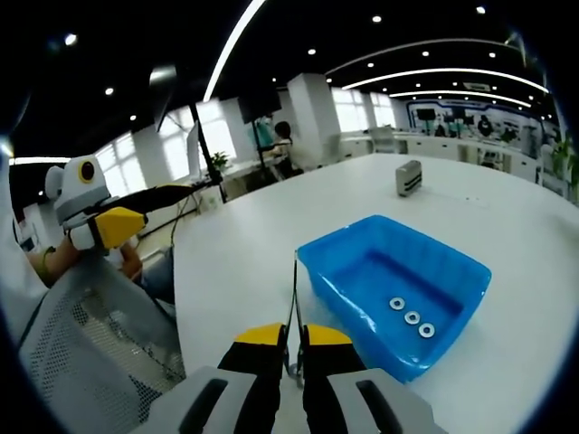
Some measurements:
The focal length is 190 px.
The distance from the point at (x=348, y=152) to the container at (x=362, y=262) is 3.47 metres.
The estimated distance from the point at (x=357, y=154) to the point at (x=342, y=267) is 3.29 metres.
The distance between the camera and the point at (x=422, y=252) comes out to 0.17 metres.
Relative to the camera, the container at (x=362, y=262) sits at a depth of 0.23 metres.
From the camera, the point at (x=357, y=154) is more distant than the point at (x=139, y=269) by 2.31 metres.
As for the point at (x=348, y=152) and the point at (x=342, y=267), the farther away is the point at (x=348, y=152).
